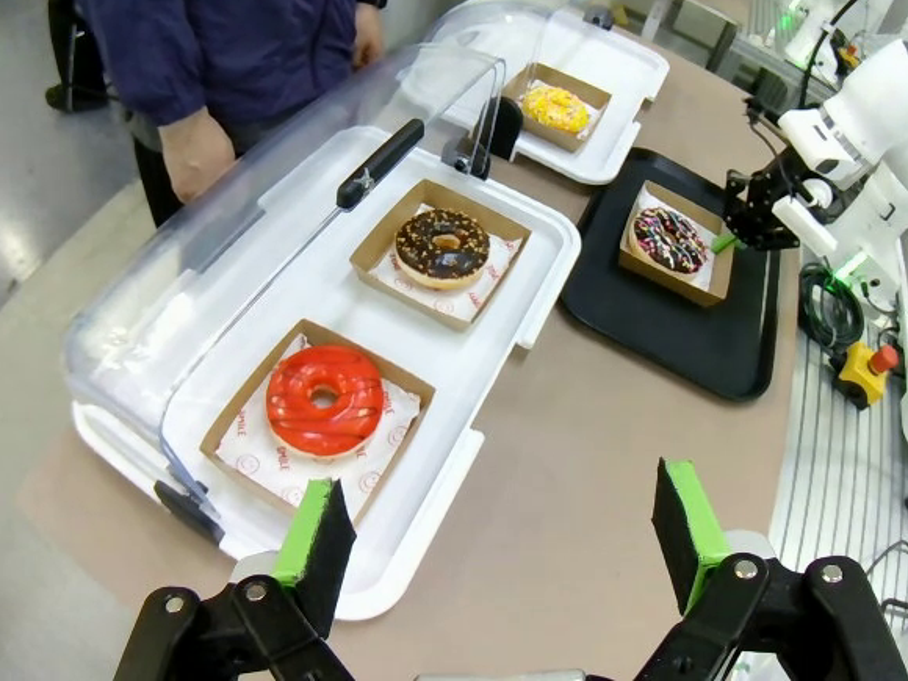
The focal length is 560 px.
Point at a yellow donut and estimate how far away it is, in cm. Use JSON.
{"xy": [551, 105], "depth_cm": 71.3}
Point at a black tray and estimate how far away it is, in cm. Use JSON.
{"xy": [722, 345], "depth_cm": 58.5}
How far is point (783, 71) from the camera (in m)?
1.587
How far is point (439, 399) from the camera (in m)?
0.477
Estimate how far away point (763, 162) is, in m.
0.832
